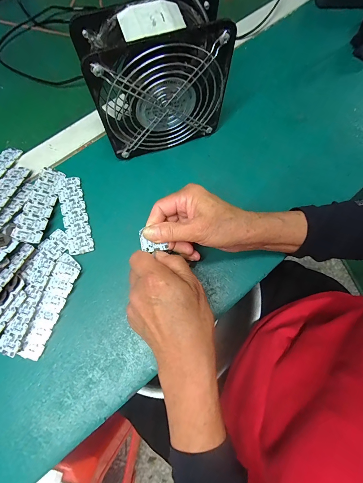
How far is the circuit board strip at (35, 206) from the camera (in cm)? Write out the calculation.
Edges: (52, 170), (23, 242)
Actual size ≈ 9.9 cm
Size in the image = √((52 - 23)² + (242 - 170)²) = 78 px
Focal length ≈ 250 px
Distance from the camera = focal length × actual size / size in the image = 250 × 9.9 / 78 = 31.7 cm
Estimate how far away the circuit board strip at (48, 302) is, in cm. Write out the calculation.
Edges: (72, 257), (25, 358)
Actual size ≈ 12.8 cm
Size in the image = √((72 - 25)² + (358 - 257)²) = 111 px
Distance from the camera = focal length × actual size / size in the image = 250 × 12.8 / 111 = 28.8 cm
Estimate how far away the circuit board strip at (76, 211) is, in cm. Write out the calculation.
Edges: (66, 178), (82, 254)
Actual size ≈ 10.1 cm
Size in the image = √((82 - 66)² + (254 - 178)²) = 78 px
Distance from the camera = focal length × actual size / size in the image = 250 × 10.1 / 78 = 32.4 cm
